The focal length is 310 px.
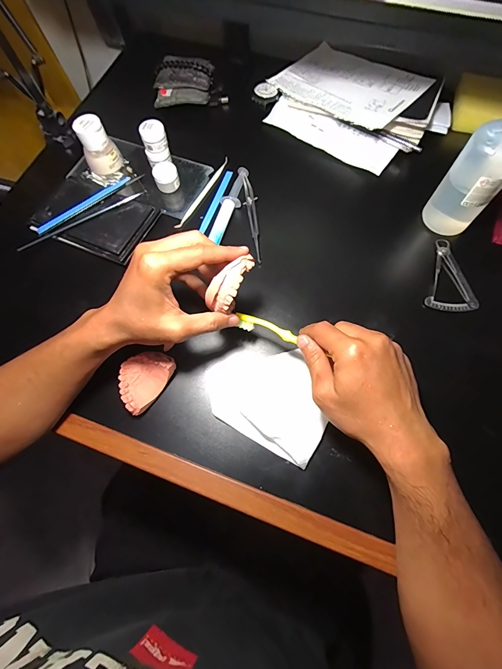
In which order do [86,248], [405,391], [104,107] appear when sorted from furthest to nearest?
[104,107] > [86,248] > [405,391]

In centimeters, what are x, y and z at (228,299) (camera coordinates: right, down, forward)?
(-2.1, -3.3, 29.2)

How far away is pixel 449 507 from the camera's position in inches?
8.99

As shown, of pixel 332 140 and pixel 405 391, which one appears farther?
pixel 332 140

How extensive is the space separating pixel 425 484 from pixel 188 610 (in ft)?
0.973

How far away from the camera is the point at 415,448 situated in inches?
9.35

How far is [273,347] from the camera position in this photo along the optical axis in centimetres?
36.7

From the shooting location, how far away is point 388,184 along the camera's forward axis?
0.467 metres

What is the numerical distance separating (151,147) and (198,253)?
10.34 inches

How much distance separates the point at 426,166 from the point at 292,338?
0.363m

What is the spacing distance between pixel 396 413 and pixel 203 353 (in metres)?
0.215

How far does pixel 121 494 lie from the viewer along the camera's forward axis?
606 mm

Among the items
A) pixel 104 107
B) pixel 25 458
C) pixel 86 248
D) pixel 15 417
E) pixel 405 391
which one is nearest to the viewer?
pixel 405 391

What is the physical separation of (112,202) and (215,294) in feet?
0.814

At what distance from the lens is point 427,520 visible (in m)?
0.230

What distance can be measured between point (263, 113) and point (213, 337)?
390 millimetres

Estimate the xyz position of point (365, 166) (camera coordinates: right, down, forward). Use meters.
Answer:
(0.172, -0.253, 0.464)

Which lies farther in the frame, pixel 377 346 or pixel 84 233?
pixel 84 233

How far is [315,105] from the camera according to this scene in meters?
0.472

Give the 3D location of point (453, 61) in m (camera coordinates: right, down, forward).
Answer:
(0.323, -0.434, 0.490)

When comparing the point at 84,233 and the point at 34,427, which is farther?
the point at 84,233

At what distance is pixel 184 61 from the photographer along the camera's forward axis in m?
0.497

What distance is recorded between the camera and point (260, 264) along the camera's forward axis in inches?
16.01
